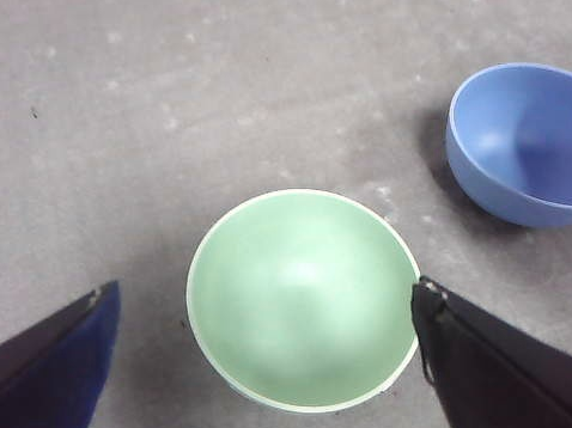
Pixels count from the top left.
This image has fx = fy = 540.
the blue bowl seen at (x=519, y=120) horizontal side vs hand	right
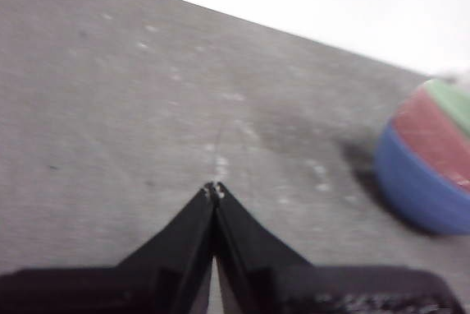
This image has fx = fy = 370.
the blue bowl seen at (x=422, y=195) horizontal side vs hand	right
